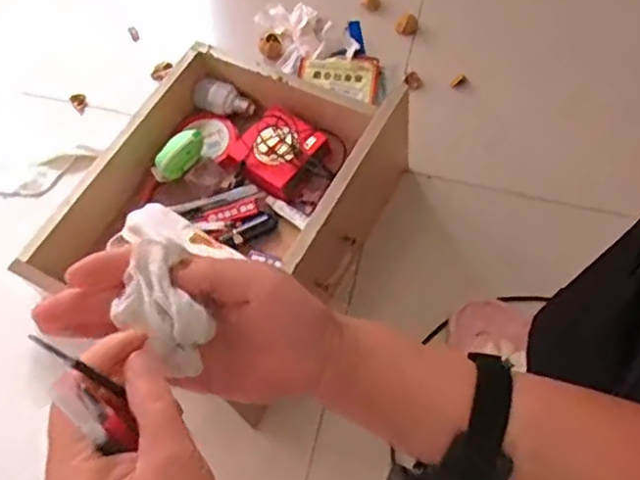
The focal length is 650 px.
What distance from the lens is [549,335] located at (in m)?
0.590

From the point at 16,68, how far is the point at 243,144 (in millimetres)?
375

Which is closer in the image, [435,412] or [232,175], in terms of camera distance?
[435,412]

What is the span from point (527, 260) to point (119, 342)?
0.643 metres

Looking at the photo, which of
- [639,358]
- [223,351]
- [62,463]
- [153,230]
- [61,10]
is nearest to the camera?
[62,463]

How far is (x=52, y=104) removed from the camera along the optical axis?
0.907 m

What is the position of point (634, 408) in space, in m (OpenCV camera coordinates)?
(0.181, 0.097, 0.365)

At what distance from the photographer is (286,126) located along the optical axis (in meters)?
0.800

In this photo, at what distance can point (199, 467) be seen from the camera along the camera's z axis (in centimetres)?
29.6

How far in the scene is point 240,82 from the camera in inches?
33.34

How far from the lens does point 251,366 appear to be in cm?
35.9

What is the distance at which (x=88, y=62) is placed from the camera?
0.931m

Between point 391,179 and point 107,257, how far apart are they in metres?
0.543

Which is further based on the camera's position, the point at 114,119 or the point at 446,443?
the point at 114,119

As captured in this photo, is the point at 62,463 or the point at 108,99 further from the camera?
the point at 108,99

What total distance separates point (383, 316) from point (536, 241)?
227mm

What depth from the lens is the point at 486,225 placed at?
0.846m

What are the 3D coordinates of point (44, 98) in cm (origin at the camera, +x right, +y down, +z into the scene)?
(-37.9, -19.5, 91.0)

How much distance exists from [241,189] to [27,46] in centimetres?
40.8

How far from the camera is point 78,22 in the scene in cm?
97.8

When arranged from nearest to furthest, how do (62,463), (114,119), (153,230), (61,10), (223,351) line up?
(62,463), (223,351), (153,230), (114,119), (61,10)

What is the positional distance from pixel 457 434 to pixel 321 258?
0.423m

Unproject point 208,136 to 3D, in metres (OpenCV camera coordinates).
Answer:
(-0.145, -0.134, 0.848)
